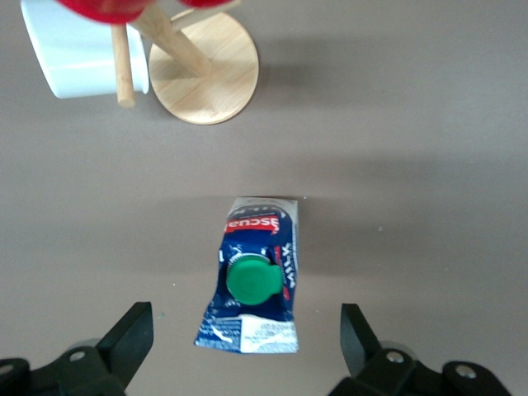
(1) To bring the cup horizontally closer to the green cap at [253, 278], is moving it rightward in the image the wrong way?
Solution: No.
(2) For an arm entering from the right edge of the camera's view, which of the cup or the green cap at [253, 278] is first in line?
Solution: The green cap.
